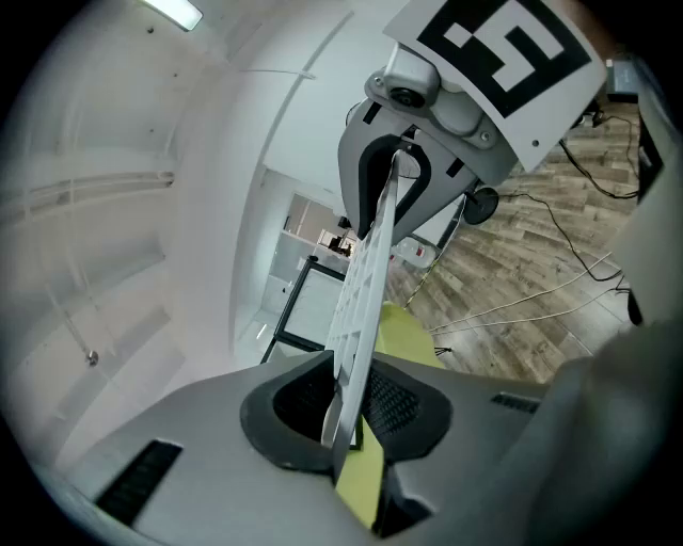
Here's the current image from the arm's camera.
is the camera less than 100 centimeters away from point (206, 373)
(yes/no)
No
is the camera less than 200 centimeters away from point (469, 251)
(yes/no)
Yes
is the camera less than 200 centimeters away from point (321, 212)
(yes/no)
No
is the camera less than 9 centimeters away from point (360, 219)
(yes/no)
No
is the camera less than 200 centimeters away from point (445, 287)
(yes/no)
Yes
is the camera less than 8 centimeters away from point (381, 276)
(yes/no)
No
